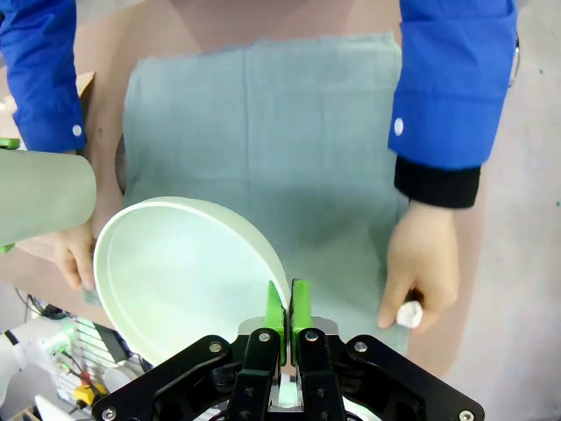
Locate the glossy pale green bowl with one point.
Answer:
(176, 273)

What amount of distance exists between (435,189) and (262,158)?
0.225 meters

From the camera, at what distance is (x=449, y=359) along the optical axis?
1.243 ft

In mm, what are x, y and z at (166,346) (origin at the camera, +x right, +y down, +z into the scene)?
(-69, 78, 172)

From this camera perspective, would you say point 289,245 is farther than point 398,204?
Yes

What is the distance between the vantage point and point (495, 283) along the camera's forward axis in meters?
0.441

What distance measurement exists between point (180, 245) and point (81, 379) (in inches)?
34.38

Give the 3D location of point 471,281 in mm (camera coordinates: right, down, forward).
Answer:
(250, 87, 363)

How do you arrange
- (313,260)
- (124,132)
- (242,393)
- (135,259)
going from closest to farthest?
1. (242,393)
2. (135,259)
3. (313,260)
4. (124,132)

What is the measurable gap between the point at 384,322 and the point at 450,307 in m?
0.116

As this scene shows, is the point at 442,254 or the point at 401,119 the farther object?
the point at 442,254

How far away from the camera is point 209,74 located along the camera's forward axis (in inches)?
16.11

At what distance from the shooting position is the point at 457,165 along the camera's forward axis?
23.6 cm

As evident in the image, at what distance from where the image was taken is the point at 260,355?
9.5 cm

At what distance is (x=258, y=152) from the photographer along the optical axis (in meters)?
0.407

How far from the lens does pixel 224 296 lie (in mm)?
167

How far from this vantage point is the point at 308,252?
1.335 ft

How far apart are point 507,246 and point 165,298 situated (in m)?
0.503
